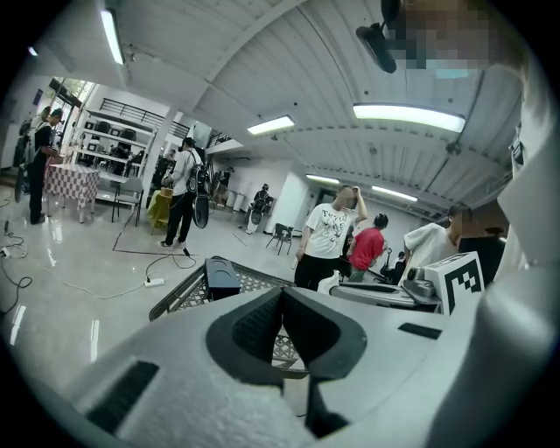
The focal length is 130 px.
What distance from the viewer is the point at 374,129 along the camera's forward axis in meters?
1.69

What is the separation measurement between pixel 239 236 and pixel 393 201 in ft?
16.25

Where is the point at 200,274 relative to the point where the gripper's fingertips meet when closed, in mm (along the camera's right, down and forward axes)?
(-456, 237, 544)

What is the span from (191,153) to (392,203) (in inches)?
210.23

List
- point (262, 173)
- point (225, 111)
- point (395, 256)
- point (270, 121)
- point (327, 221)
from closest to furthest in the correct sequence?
point (327, 221) < point (270, 121) < point (225, 111) < point (395, 256) < point (262, 173)

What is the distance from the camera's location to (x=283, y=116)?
1.78m

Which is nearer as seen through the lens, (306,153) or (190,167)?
(190,167)

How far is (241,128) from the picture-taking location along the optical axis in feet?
10.62

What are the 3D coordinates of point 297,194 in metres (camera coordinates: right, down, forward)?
(0.687, -1.093, 4.968)

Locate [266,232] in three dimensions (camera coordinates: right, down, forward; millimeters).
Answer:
(-480, 327, 4622)

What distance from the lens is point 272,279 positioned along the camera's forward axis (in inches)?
34.54

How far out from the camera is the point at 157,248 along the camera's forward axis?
1.49 metres

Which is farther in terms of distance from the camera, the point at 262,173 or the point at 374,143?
the point at 262,173

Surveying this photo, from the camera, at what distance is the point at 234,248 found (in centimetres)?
265.0

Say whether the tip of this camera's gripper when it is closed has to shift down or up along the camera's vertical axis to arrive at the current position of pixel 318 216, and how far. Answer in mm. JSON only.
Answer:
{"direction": "up", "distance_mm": 122}

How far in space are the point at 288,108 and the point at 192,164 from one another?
6.605 feet

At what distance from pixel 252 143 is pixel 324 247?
13.693 ft

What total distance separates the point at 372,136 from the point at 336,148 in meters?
1.07

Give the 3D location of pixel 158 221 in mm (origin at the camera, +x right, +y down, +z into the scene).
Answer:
(-2094, -22, 1809)

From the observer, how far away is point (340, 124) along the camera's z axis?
6.570 ft

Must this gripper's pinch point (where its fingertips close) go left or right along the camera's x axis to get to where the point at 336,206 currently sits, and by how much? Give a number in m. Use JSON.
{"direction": "right", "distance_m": 0.612}

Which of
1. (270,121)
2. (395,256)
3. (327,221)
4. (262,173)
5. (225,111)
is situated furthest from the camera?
(262,173)

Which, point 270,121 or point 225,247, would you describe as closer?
point 270,121

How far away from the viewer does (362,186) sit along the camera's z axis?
12.421 ft

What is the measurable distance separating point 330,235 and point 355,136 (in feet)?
7.09

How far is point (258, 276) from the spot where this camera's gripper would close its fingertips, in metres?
0.82

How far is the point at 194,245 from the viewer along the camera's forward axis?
6.846ft
